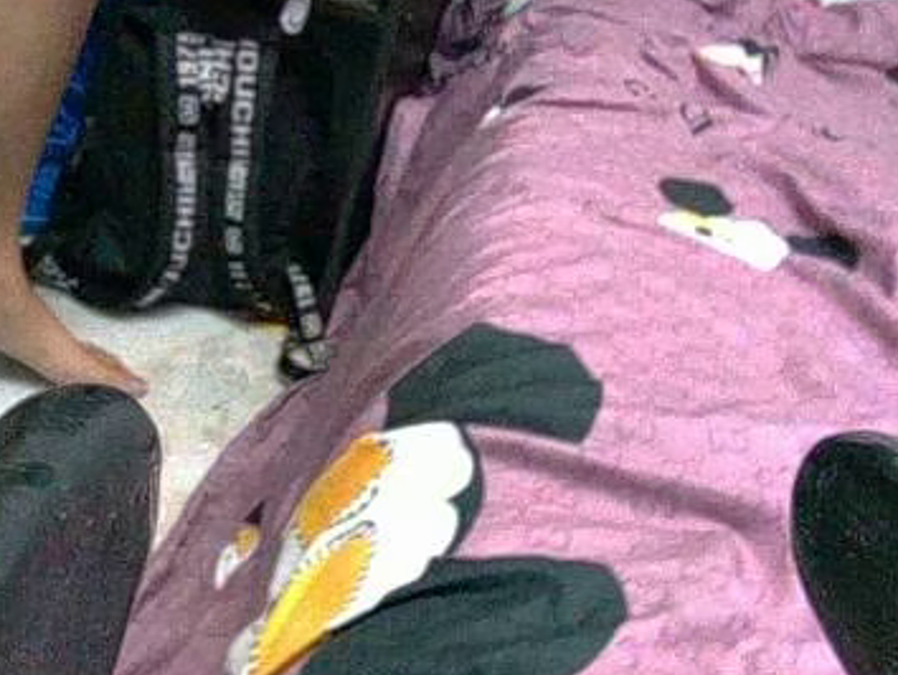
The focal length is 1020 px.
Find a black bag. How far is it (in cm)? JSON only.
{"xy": [194, 201], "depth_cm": 110.1}
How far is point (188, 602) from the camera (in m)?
0.802
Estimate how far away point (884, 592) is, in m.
0.087
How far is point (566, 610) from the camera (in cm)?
30.0
